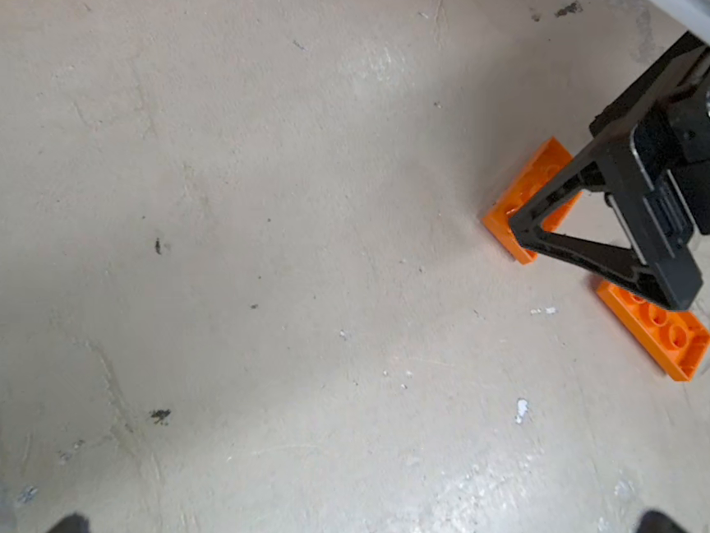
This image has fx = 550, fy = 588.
Q1. What's the z-distance of the spot at pixel 133,400 from the camera?
A1. 23.0 cm.

Q2. How far does the camera sit from the spot at pixel 386,532?
A2. I'd say 25.0 cm.

Q3. which one closer to camera, the spot at pixel 6,387 or the spot at pixel 693,322?
A3. It looks like the spot at pixel 6,387 is nearer.

